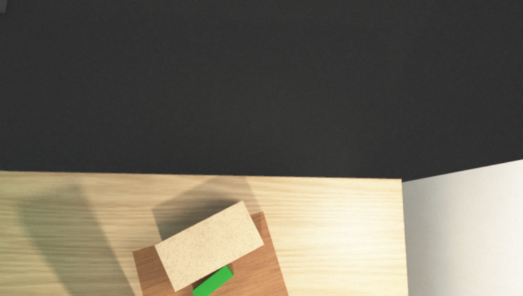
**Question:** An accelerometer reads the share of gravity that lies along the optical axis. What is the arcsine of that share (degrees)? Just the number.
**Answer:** 79

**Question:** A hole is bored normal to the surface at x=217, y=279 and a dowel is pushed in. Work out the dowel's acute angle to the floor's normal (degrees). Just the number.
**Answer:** 0

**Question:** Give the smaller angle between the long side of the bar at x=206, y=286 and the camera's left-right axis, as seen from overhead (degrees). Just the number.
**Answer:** 37

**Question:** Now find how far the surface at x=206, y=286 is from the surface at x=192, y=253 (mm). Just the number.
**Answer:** 90

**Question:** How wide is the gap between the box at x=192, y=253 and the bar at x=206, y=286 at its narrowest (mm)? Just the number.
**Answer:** 6

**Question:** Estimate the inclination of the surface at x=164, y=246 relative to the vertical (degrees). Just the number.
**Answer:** 90

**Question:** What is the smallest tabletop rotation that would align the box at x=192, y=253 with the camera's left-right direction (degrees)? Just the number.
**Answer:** 27

